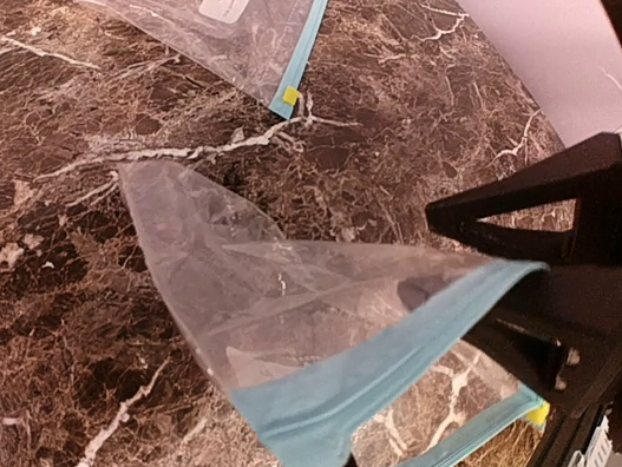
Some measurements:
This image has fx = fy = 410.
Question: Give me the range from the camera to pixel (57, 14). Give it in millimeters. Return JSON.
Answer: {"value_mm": 220}

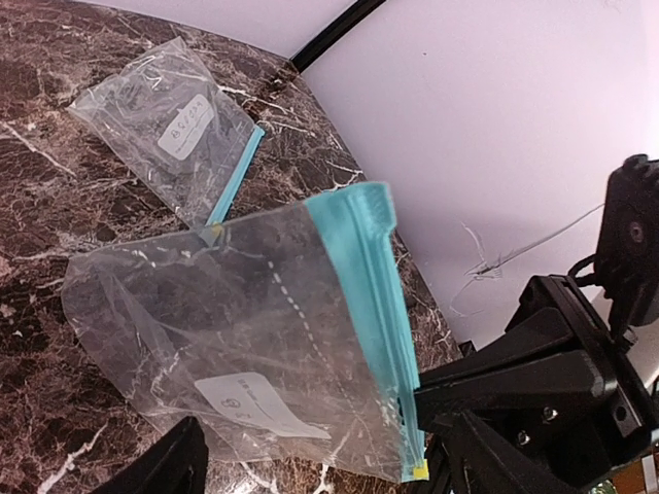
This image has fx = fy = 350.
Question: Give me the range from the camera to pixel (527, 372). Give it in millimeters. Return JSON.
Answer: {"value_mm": 111}

